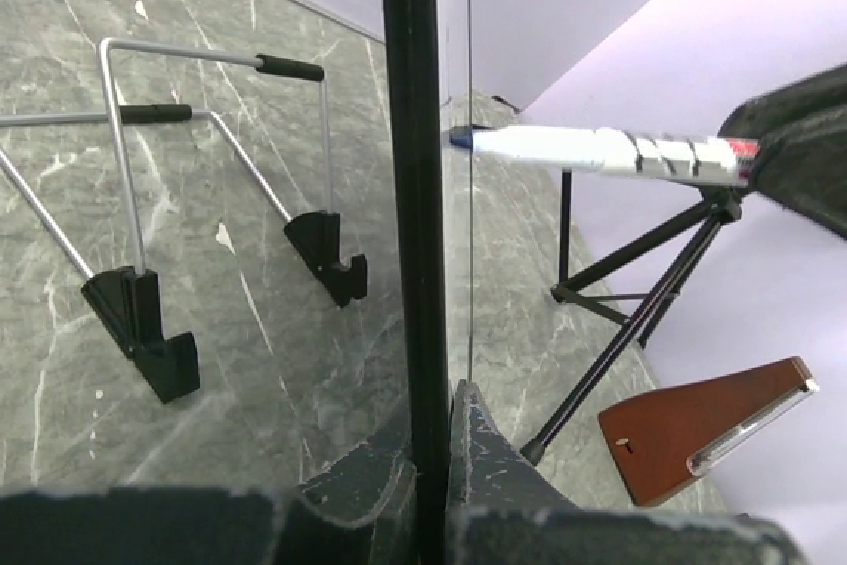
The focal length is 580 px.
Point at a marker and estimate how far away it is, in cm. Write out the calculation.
Location: (682, 158)
Endpoints: (602, 173), (606, 129)
Size in the image = √((606 − 602)² + (173 − 129)²) = 44 px
Actual size ≈ 1.0 cm
Distance from the camera = focal length × actual size ÷ size in the image = 580 × 1.0 ÷ 44 = 13.2 cm
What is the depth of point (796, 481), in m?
0.770
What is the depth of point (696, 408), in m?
0.567
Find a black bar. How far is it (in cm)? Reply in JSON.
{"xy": [133, 113], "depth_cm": 36.1}
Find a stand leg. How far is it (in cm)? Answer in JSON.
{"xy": [698, 213], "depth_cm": 56.1}
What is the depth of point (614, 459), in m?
0.610
